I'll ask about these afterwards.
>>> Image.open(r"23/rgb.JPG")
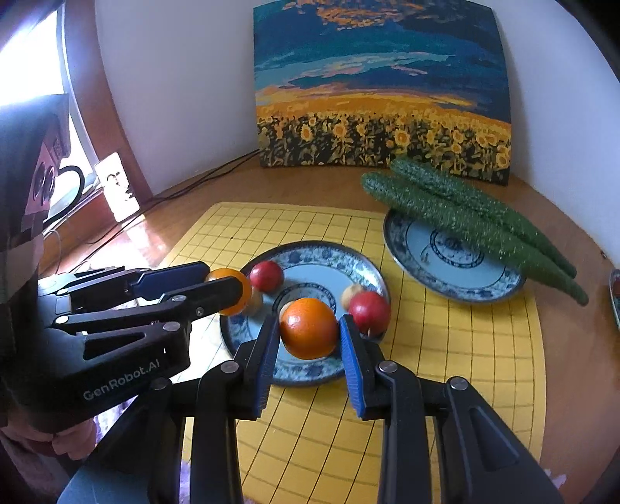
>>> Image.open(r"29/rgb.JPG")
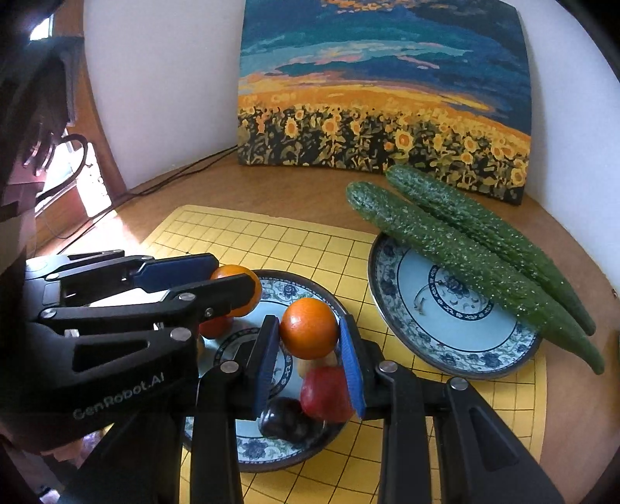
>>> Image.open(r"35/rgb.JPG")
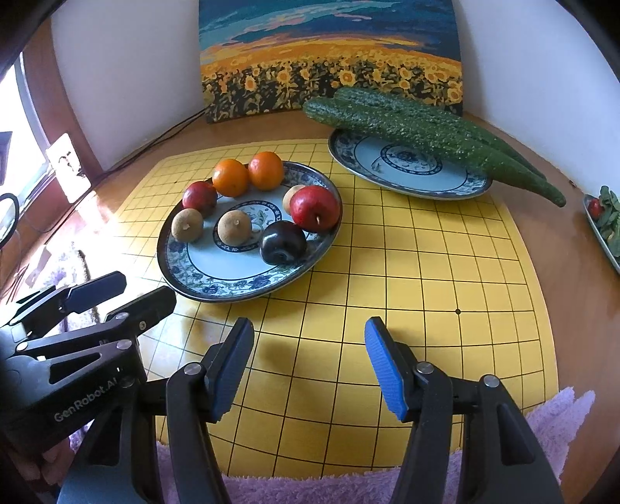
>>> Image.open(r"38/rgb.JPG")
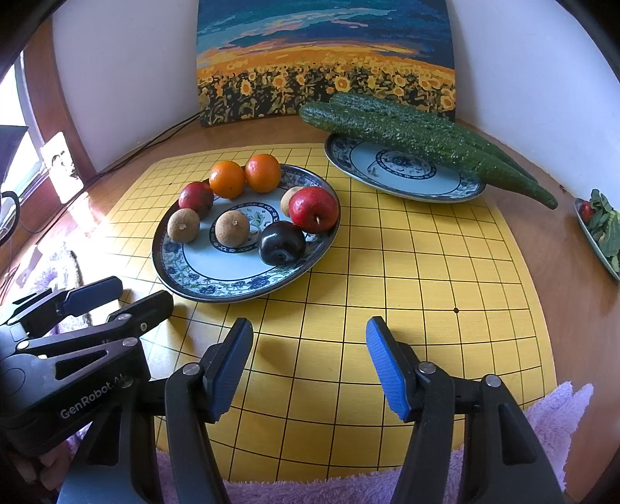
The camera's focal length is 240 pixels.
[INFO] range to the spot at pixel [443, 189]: 0.195 m.
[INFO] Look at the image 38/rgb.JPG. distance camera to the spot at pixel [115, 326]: 0.079 m.
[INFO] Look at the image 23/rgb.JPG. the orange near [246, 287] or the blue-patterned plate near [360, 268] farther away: The blue-patterned plate.
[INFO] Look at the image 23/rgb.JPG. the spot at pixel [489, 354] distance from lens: 0.147 m.
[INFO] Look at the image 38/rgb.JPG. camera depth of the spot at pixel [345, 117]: 0.211 m.
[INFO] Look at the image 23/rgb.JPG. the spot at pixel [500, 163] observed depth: 0.302 m.
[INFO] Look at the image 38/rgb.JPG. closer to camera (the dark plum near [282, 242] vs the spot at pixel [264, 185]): The dark plum near [282, 242].
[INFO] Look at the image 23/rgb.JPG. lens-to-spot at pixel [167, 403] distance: 0.055 m.
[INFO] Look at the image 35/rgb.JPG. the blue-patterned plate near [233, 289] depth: 0.141 m.
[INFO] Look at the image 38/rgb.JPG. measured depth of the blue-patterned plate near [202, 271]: 0.152 m.
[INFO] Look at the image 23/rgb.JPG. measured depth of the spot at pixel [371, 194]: 0.260 m.
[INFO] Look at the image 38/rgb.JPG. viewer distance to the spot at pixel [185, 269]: 0.153 m.
